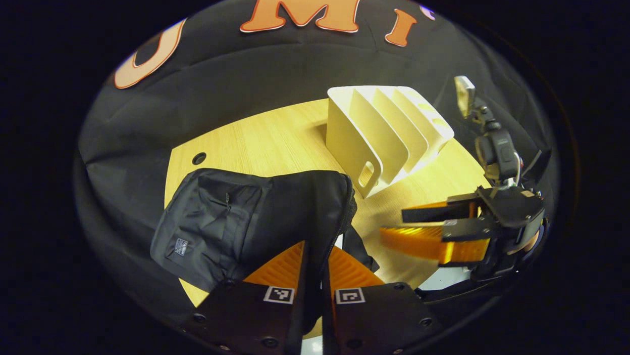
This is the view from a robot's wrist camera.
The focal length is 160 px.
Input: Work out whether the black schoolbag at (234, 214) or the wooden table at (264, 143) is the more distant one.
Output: the wooden table
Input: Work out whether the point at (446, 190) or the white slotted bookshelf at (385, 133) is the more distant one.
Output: the point at (446, 190)
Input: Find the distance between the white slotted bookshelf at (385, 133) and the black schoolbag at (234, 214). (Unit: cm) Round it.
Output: about 37cm
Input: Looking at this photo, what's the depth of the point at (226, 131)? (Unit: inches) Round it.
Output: about 20in
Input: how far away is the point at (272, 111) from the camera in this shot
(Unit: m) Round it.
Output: about 0.55m
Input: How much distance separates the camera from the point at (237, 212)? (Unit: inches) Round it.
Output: about 11in
